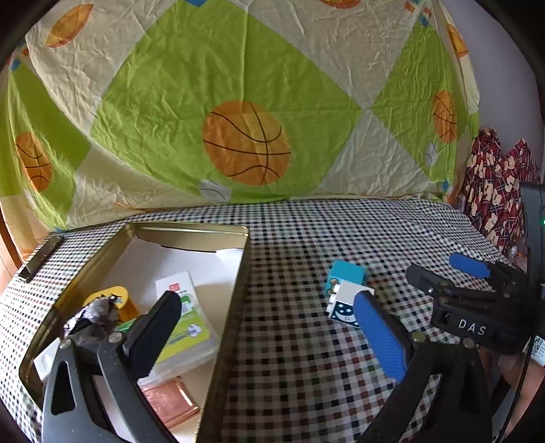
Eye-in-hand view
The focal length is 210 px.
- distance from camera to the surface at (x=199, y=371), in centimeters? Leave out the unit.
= 14.0
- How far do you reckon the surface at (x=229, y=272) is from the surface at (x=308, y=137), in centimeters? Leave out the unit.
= 27.1
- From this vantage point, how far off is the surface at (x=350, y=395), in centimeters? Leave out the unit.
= 12.4
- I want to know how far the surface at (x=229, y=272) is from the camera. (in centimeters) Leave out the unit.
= 25.1
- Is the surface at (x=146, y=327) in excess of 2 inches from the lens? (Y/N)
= Y
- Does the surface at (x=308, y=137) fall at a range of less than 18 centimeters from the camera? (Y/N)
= N
